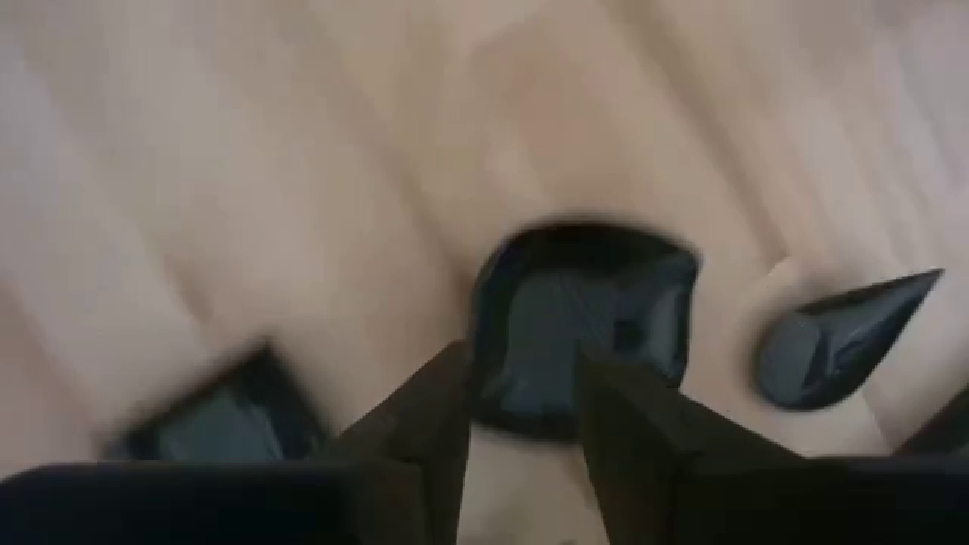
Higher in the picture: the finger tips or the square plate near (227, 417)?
The finger tips are higher in the picture.
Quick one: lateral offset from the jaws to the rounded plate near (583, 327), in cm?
Roughly 3 centimetres right for the rounded plate near (583, 327).
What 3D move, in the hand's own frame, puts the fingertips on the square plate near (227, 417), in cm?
Measured from the fingertips in gripper coordinates, the square plate near (227, 417) lies 10 centimetres left, 5 centimetres down and 4 centimetres forward.
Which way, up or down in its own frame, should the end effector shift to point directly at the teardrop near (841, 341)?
In the gripper's frame, the vertical direction toward the teardrop near (841, 341) is down.
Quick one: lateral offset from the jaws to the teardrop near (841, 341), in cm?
Roughly 15 centimetres right for the teardrop near (841, 341).
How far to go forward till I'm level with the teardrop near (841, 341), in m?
Roughly 0.10 metres.
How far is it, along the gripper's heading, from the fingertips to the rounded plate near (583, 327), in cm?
Something like 7 centimetres.
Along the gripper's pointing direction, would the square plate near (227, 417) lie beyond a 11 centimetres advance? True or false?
False.
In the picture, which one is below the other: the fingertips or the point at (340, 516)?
The point at (340, 516) appears below the fingertips in the picture.
